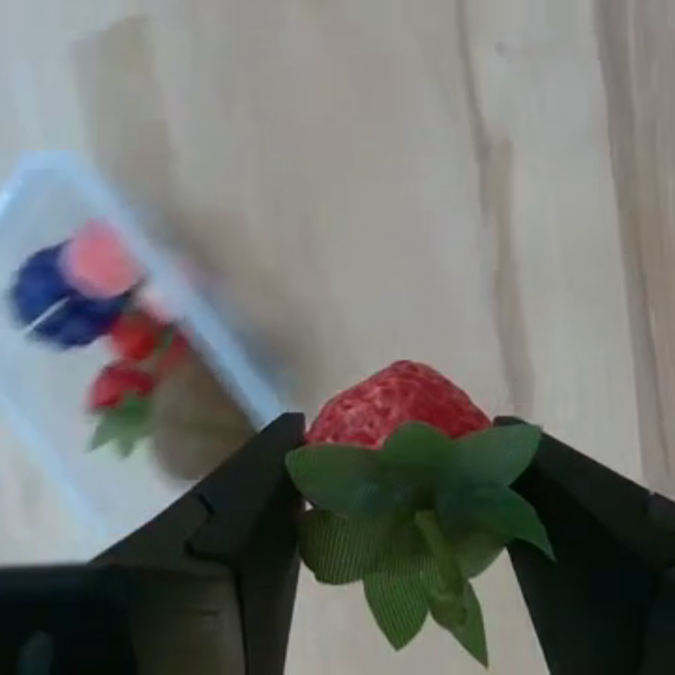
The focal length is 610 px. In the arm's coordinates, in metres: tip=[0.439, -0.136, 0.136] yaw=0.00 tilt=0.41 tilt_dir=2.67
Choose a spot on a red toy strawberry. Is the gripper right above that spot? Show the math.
Red toy strawberry: at (394, 398)
Spot straight below the gripper: (409, 448)
Offset right in the image ≈ 0.001 m
Offset up in the image ≈ 0.012 m
Image right, in the arm's axes = (cos(yaw), sin(yaw)) = (cos(0.00), sin(0.00)) = (1.000, 0.000)
Image up, in the arm's axes = (-sin(yaw), cos(yaw)) = (0.000, 1.000)
Move = offset right × image right + offset up × image up = 0.001 × (1.000, 0.000) + 0.012 × (0.000, 1.000) = (0.001, 0.012) m
Target = tip + move = (0.439, -0.136) + (0.001, 0.012) = (0.440, -0.124) m
Length of the move = √(0.001² + 0.012²) = 0.012 m
Lined up (within 0.02 m)? 0.012 < 0.02, so yes
